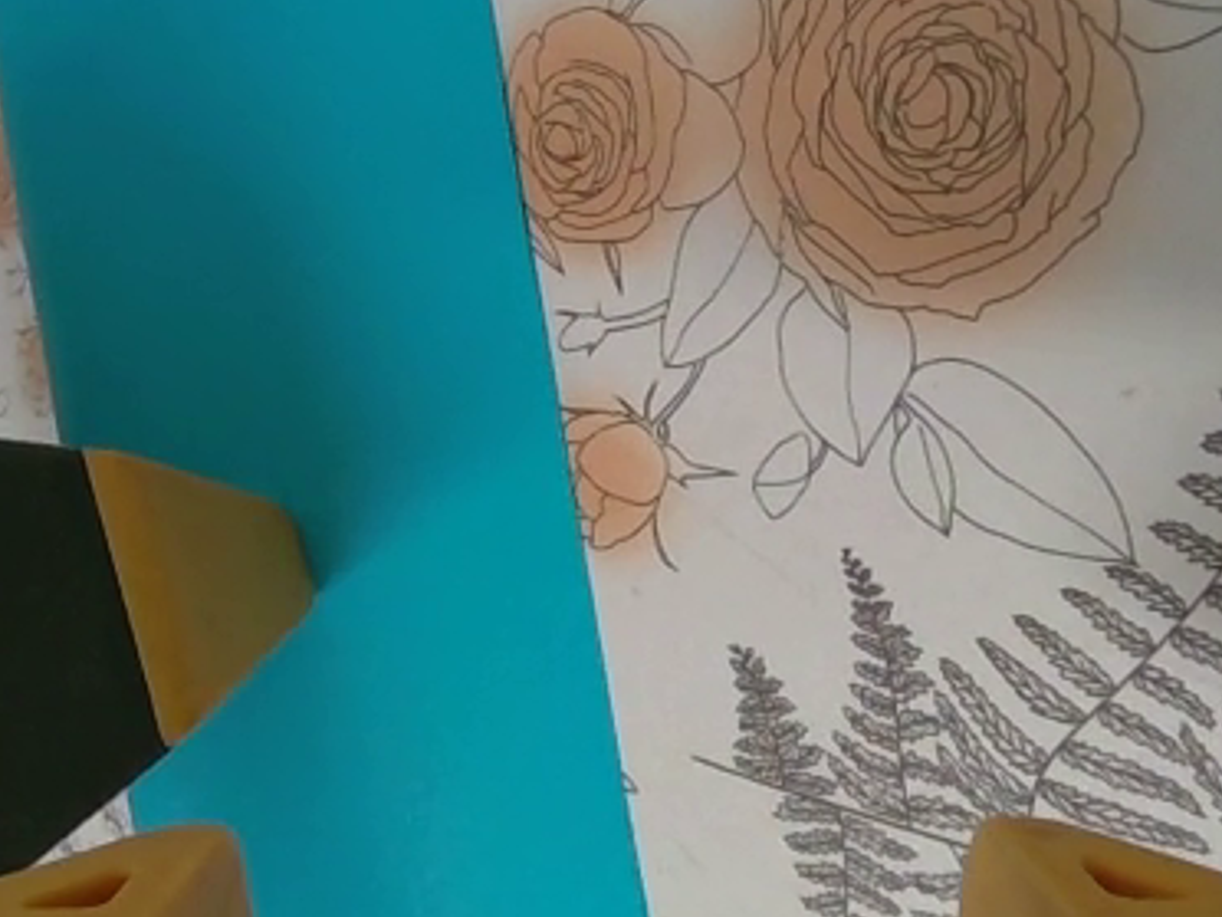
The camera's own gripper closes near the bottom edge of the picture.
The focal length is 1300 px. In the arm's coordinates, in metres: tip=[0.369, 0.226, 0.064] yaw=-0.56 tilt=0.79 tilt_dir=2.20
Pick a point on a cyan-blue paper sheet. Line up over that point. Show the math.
Cyan-blue paper sheet: pixel (248, 80)
Spot straight below the gripper: (935, 690)
Offset right in the picture ~ -0.102 m
Offset up in the picture ~ 0.063 m
Picture right, in the arm's axes = (cos(yaw), sin(yaw)) = (cos(-0.56), sin(-0.56)) = (0.847, -0.531)
Picture up, in the arm's axes = (-sin(yaw), cos(yaw)) = (0.531, 0.847)
Move = offset right * picture right + offset up * picture up = -0.102 * (0.847, -0.531) + 0.063 * (0.531, 0.847) = (-0.053, 0.108) m
Goal = tip + move = (0.369, 0.226) + (-0.053, 0.108) = (0.316, 0.334) m
Distance to move = sqrt((-0.053)**2 + 0.108**2) = 0.120 m
Lined up already (within 0.02 m)? 0.120 >= 0.02, so no
